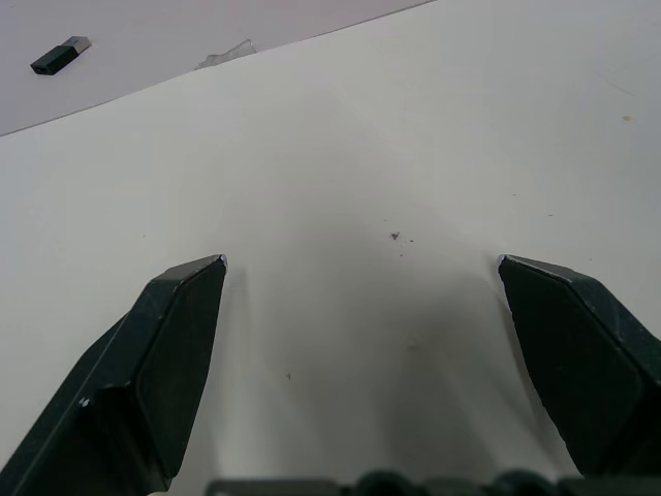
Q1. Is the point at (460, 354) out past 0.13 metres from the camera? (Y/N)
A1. N

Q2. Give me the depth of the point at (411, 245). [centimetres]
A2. around 11.9 centimetres

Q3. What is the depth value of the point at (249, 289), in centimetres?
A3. around 11.7 centimetres

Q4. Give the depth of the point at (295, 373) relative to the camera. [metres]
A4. around 0.100 metres

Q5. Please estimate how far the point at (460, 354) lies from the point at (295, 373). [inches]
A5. around 1.6 inches

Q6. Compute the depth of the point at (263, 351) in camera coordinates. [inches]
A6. around 4.1 inches

